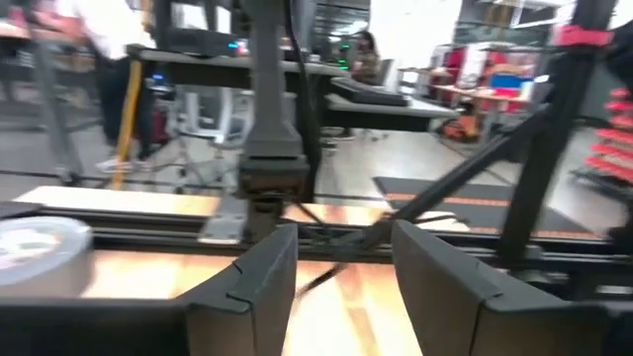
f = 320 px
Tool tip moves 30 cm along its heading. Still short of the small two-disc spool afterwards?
no

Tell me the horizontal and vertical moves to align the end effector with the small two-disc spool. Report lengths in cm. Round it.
left by 27 cm and down by 12 cm

